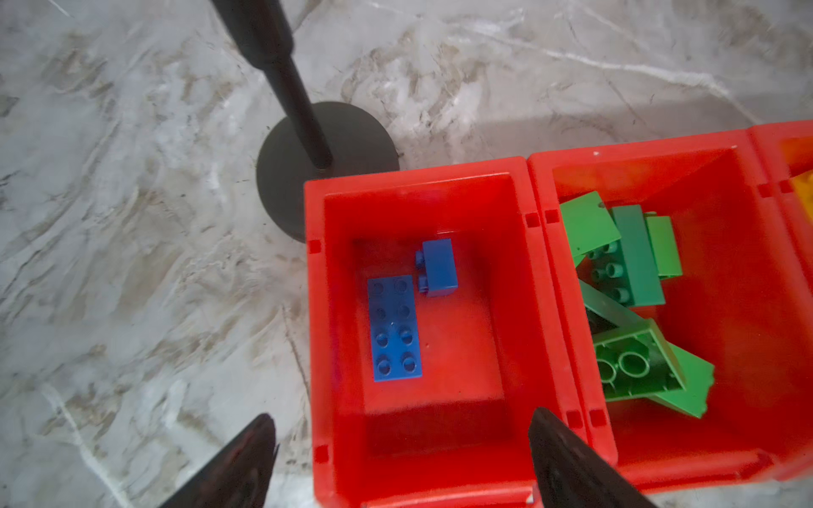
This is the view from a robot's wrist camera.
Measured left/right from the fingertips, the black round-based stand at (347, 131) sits 1.6 inches left.
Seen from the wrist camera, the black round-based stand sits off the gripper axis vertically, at 3.0 inches up.
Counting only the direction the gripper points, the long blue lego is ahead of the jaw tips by 3.6 inches.
